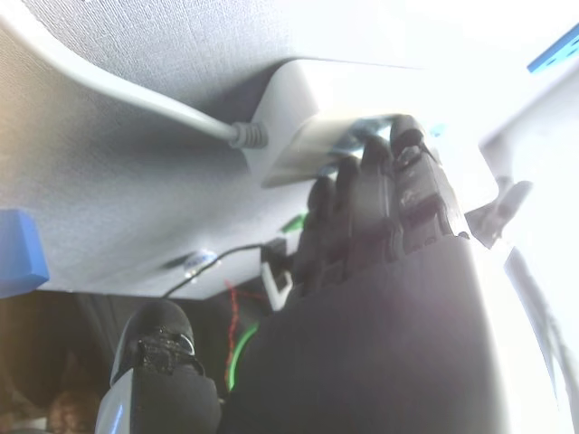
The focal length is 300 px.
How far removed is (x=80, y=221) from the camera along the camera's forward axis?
18.6 centimetres

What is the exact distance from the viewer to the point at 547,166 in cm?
49.3

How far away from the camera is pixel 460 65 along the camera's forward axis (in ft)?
0.728

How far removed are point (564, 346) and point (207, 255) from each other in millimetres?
753

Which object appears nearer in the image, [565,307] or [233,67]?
[233,67]

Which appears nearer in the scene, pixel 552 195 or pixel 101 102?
pixel 101 102

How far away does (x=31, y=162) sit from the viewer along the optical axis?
126 millimetres

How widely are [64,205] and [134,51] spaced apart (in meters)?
0.110

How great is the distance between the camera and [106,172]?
0.155 meters

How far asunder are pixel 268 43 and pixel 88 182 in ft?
0.381

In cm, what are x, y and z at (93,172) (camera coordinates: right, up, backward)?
(-11.0, 3.0, -15.0)

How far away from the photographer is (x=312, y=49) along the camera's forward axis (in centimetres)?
13.9

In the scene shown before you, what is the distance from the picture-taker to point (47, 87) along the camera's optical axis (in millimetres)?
100

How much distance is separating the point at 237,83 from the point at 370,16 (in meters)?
0.068

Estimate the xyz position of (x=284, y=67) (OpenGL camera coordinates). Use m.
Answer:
(-0.012, 0.076, -0.138)

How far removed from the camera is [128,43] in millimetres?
98

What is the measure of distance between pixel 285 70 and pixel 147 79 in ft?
0.191

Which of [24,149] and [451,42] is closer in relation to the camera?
[24,149]

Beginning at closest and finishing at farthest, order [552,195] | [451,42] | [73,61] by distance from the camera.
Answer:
[73,61] → [451,42] → [552,195]

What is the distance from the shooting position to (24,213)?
15.2cm

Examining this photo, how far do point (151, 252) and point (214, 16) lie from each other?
9.78 inches

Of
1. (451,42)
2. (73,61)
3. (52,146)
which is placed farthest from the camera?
(451,42)

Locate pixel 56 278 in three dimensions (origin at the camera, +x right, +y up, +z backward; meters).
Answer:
(-0.212, -0.039, -0.246)
